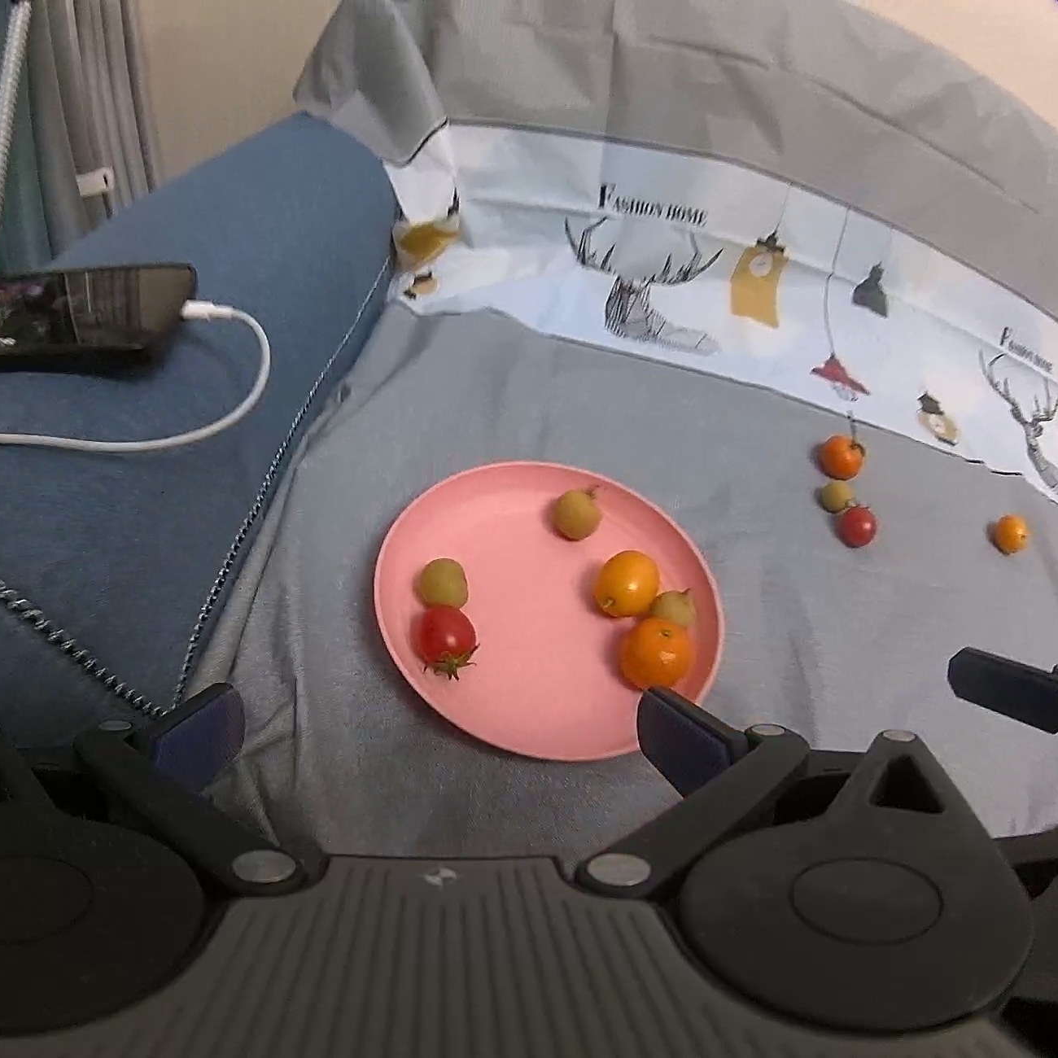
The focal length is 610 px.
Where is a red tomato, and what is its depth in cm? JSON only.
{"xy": [444, 633], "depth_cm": 30.4}
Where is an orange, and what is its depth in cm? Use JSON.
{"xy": [657, 652], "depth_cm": 30.0}
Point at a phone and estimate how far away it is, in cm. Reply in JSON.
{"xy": [83, 317], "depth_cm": 22.7}
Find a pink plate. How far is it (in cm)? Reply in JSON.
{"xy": [544, 688], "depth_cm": 31.1}
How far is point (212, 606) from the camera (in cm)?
29.1
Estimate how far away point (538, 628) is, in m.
0.334
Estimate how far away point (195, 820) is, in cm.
6.7
